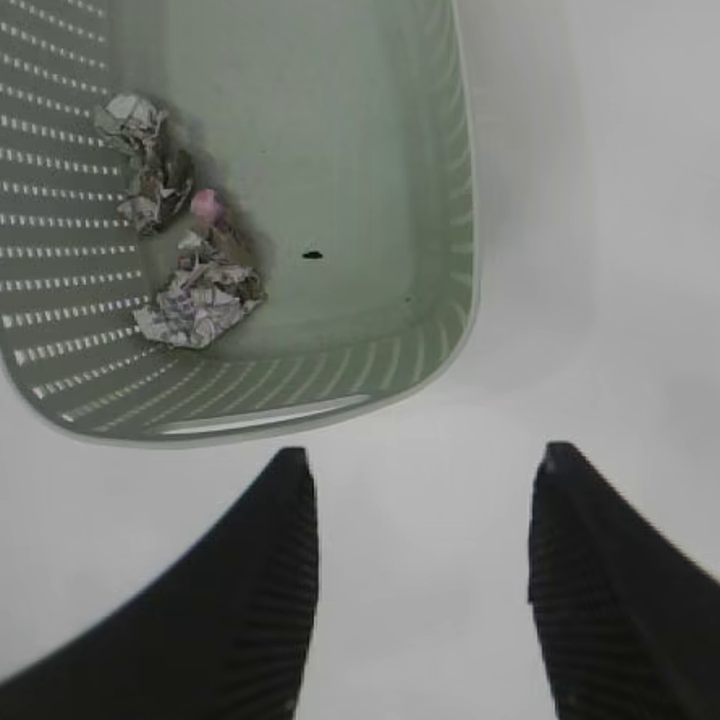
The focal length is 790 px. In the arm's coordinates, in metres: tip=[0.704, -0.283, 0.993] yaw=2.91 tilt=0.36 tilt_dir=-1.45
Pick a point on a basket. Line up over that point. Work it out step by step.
Basket: pixel (5, 186)
Going straight down, the gripper lands at: (460, 354)
Offset right in the image ≈ -0.153 m
Offset up in the image ≈ 0.050 m
Image right, in the arm's axes = (cos(yaw), sin(yaw)) = (cos(2.91), sin(2.91)) = (-0.973, 0.230)
Image up, in the arm's axes = (-sin(yaw), cos(yaw)) = (-0.230, -0.973)
Move = offset right × image right + offset up × image up = -0.153 × (-0.973, 0.230) + 0.050 × (-0.230, -0.973) = (0.137, -0.084) m
New position = tip + move = (0.704, -0.283) + (0.137, -0.084) = (0.841, -0.367) m
Length of the move = √(0.137² + (-0.084)²) = 0.161 m
Lined up to begin with (within 0.02 m)? 0.161 ≥ 0.02, so no
